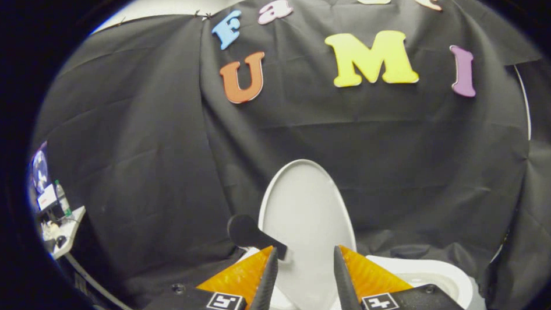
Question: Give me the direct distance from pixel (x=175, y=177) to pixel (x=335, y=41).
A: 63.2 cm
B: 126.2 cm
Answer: B

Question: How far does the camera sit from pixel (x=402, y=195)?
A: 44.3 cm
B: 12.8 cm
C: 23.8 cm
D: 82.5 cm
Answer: D

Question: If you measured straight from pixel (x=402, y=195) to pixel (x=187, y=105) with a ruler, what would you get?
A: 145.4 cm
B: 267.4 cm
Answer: A

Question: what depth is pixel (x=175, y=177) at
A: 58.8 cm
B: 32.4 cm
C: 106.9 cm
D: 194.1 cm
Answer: C

